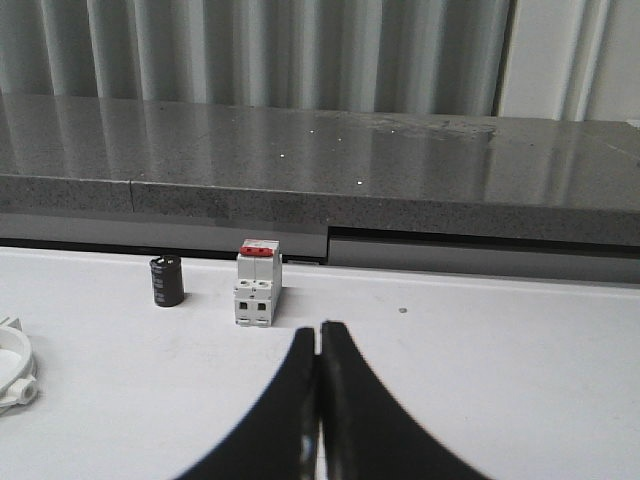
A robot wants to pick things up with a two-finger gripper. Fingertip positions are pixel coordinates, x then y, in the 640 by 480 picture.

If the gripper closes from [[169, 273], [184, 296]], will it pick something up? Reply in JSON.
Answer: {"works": true}

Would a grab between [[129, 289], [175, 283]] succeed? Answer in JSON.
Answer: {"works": false, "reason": "finger_hits_object"}

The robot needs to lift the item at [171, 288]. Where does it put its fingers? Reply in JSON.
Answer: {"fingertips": [[133, 293], [201, 279]]}

